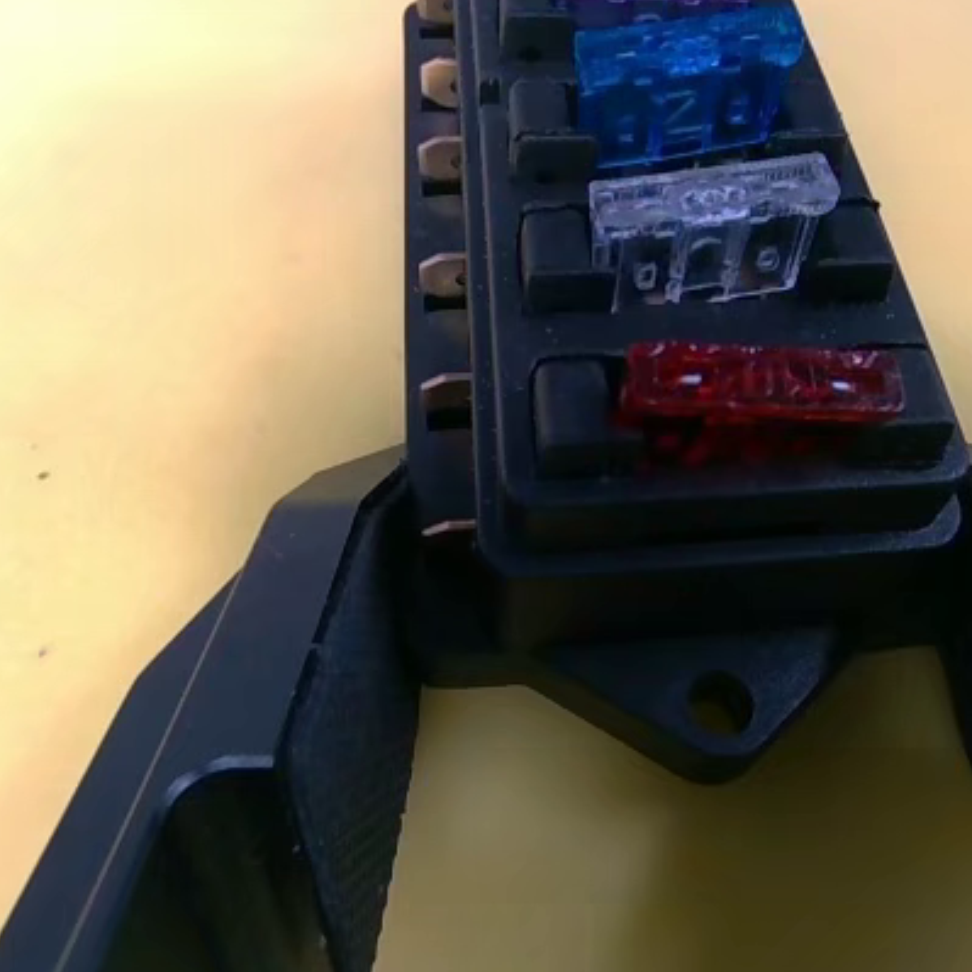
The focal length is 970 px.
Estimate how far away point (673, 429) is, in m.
0.07
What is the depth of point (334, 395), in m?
0.11
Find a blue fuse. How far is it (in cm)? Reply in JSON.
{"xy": [678, 86], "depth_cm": 9.2}
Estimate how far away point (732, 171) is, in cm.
8.6
